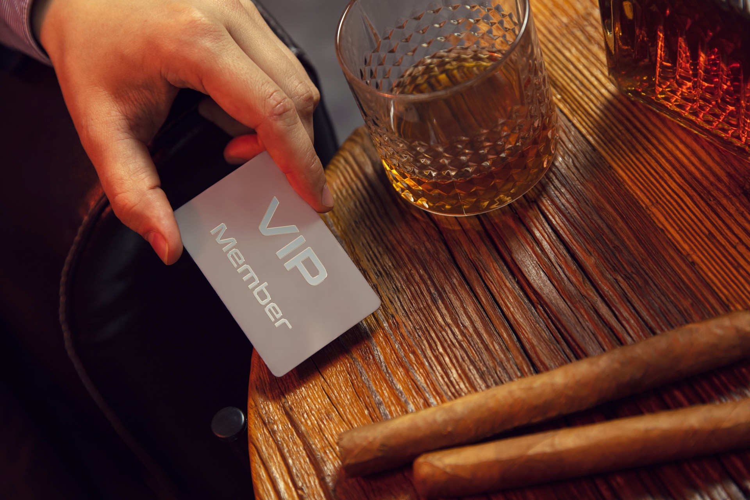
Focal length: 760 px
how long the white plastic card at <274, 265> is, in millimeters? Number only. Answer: 83
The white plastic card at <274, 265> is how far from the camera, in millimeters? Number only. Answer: 325
